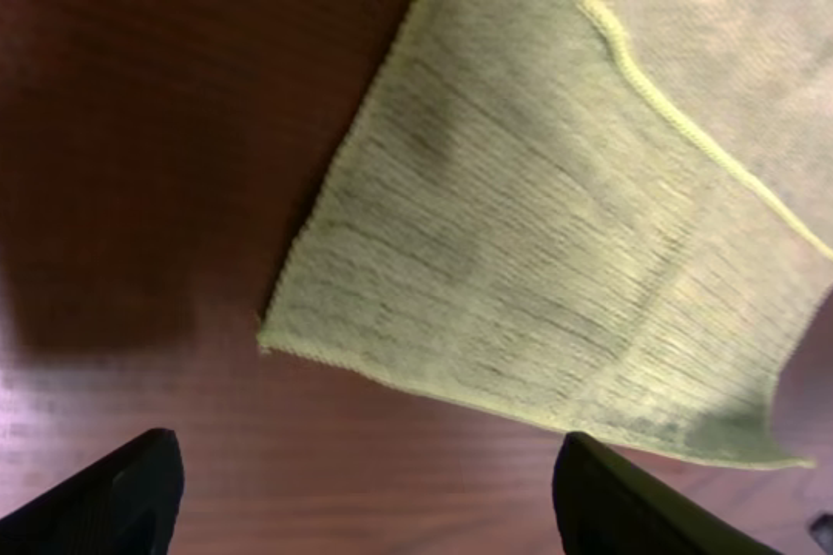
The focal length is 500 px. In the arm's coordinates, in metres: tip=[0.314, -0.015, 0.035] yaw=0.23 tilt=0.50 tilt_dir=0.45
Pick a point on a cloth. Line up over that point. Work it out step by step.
Cloth: pixel (542, 269)
Going straight down, the gripper lands at: (274, 348)
Error right in the image ≈ 0.096 m
Error up in the image ≈ 0.008 m
Image right, in the arm's axes = (cos(yaw), sin(yaw)) = (cos(0.23), sin(0.23)) = (0.974, 0.228)
Image up, in the arm's axes = (-sin(yaw), cos(yaw)) = (-0.228, 0.974)
Move = error right * image right + error up * image up = 0.096 * (0.974, 0.228) + 0.008 * (-0.228, 0.974) = (0.092, 0.030) m
Target = tip + move = (0.314, -0.015) + (0.092, 0.030) = (0.406, 0.015) m
Length of the move = sqrt(0.092^2 + 0.030^2) = 0.097 m
Lined up before the move (within 0.02 m)? 0.097 >= 0.02, so no
